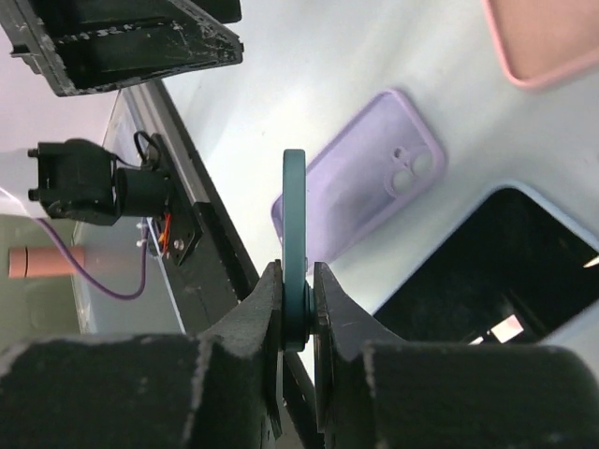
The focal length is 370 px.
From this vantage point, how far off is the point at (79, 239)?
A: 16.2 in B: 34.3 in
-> B
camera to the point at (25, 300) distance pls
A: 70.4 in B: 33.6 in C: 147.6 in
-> B
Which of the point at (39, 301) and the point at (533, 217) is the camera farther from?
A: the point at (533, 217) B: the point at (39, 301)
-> B
